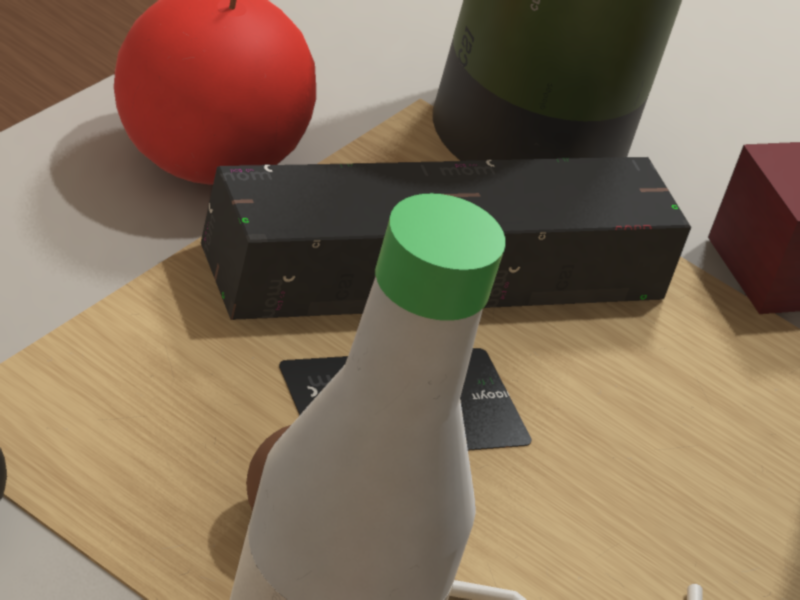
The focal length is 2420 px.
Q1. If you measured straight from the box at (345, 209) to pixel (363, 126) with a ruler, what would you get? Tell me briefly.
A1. Straight line: 124 mm.

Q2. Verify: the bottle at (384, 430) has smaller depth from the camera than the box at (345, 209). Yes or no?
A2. yes

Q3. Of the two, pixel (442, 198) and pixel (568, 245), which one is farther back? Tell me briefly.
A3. Farther: pixel (568, 245)

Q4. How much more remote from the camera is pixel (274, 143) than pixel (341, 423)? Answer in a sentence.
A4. It's 315 mm deeper.

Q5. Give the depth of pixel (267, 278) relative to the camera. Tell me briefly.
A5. Roughly 913 mm from the viewpoint.

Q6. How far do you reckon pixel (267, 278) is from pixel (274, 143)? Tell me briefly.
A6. Looks like 66 mm.

